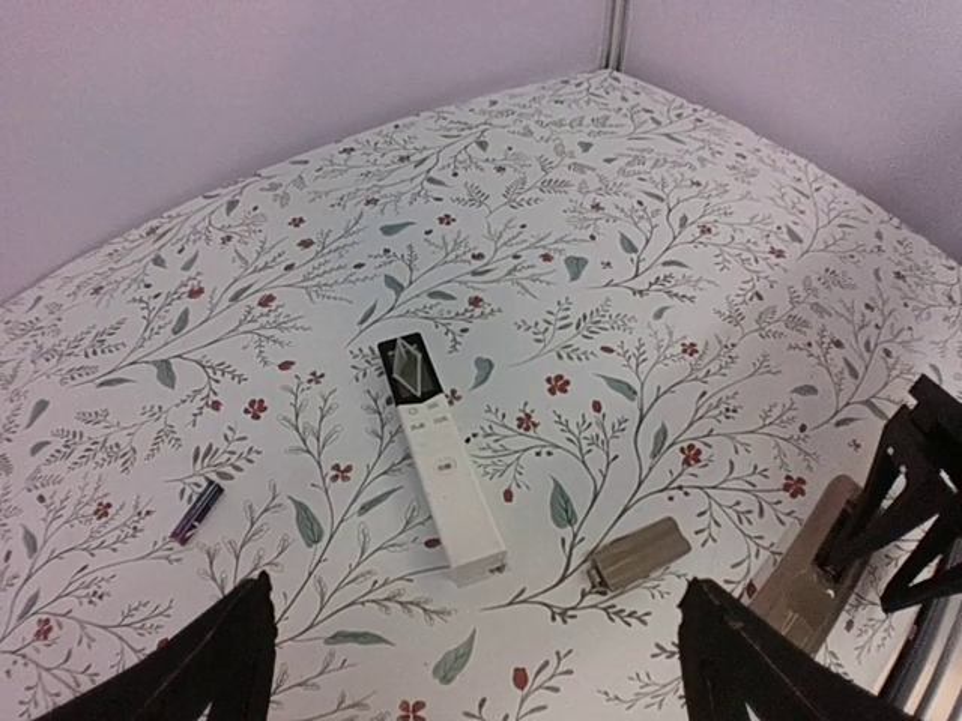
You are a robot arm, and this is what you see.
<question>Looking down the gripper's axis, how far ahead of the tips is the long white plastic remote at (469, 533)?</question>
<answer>Roughly 0.114m ahead of the tips.</answer>
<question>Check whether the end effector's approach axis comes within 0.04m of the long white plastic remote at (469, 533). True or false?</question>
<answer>False</answer>
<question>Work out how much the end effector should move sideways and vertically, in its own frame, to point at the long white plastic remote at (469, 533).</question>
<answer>It's 0.004m to the left and 0.093m down in the gripper's frame.</answer>
